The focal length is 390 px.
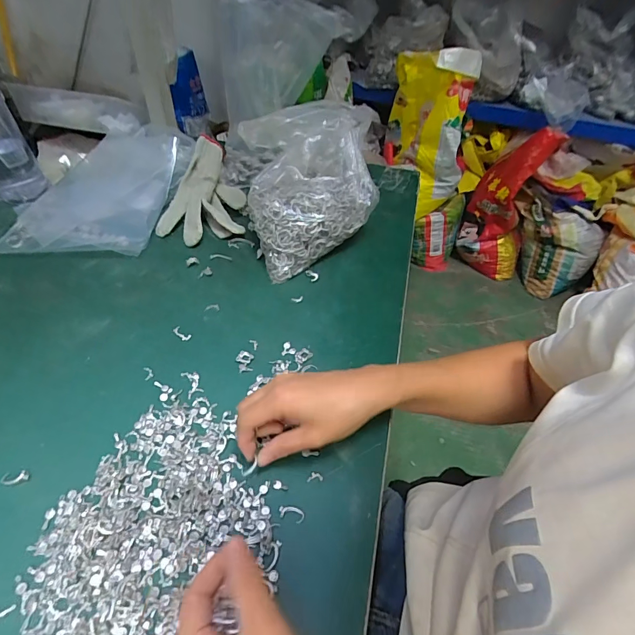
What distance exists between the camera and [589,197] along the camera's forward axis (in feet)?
4.93

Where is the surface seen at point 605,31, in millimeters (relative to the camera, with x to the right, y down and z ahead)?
(1002, -997, 1354)

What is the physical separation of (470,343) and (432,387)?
4.090ft

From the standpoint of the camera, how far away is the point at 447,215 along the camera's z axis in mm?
1607

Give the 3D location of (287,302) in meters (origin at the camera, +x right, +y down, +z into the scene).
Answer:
(-0.037, -0.019, 0.479)

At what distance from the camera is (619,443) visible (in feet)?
0.67

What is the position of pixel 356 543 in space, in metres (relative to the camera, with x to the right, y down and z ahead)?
(0.031, 0.179, 0.308)

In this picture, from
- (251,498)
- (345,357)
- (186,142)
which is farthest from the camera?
(186,142)

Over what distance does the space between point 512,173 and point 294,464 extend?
140.0 cm

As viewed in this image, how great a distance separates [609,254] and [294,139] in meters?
1.46

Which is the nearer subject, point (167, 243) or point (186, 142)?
point (167, 243)

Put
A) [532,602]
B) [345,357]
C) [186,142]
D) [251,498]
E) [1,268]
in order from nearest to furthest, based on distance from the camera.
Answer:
[532,602], [251,498], [345,357], [1,268], [186,142]

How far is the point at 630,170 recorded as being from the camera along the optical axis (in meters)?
1.50

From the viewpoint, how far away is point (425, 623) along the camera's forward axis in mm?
326

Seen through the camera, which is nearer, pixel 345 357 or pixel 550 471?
pixel 550 471

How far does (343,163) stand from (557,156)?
57.17 inches

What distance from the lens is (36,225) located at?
528 mm

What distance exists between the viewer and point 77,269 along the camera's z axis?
1.602 ft

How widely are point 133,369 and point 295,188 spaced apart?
29.6 centimetres

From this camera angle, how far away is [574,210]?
149.1 centimetres

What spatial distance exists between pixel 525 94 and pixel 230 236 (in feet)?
4.69

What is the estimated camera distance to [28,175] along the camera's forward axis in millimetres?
574

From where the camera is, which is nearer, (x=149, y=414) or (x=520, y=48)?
(x=149, y=414)
